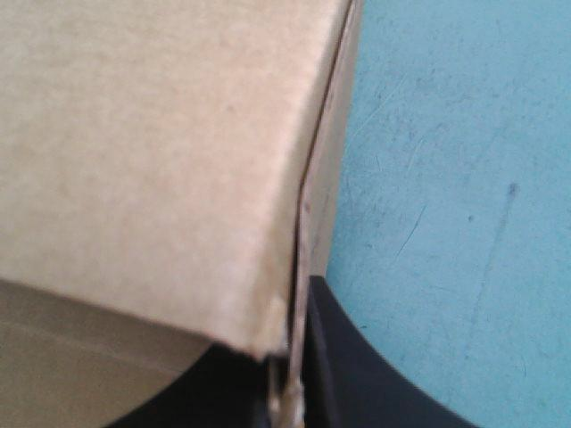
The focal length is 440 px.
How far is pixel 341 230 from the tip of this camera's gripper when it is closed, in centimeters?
19.8

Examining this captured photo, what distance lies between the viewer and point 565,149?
32.0 centimetres

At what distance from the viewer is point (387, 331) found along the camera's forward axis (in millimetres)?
292

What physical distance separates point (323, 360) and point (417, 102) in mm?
298

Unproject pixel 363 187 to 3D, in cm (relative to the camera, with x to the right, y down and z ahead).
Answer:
(5.8, -0.4, 32.5)

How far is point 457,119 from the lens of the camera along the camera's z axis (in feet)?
1.103

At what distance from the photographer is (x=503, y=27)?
0.358 meters

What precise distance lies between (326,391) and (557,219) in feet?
0.971

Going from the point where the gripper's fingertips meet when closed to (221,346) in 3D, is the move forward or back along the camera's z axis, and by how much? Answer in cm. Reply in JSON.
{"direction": "back", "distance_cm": 3.9}

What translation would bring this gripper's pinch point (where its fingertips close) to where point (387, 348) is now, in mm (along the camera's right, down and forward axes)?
(66, 69, 166)

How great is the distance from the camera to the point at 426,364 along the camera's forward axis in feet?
0.929

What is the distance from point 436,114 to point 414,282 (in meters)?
0.130

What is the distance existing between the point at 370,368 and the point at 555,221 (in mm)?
285

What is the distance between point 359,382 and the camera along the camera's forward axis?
7.2 centimetres

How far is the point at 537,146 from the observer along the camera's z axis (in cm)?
32.3

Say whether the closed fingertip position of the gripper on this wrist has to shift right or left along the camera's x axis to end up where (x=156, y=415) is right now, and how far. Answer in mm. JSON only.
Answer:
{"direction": "left", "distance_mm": 19}

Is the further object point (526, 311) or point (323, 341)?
point (526, 311)

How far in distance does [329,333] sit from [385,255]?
0.228 metres

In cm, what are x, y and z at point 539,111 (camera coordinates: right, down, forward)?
(19.0, -6.1, 33.2)

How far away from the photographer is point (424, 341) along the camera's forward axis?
0.287 metres

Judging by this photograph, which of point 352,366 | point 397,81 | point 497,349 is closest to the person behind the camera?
point 352,366

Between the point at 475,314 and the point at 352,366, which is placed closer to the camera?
the point at 352,366

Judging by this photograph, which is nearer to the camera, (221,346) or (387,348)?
(221,346)

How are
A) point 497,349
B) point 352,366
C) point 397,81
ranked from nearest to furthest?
1. point 352,366
2. point 497,349
3. point 397,81

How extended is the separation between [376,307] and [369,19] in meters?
0.236

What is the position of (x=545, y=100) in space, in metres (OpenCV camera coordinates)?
(0.196, -0.070, 0.334)

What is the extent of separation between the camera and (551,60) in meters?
0.345
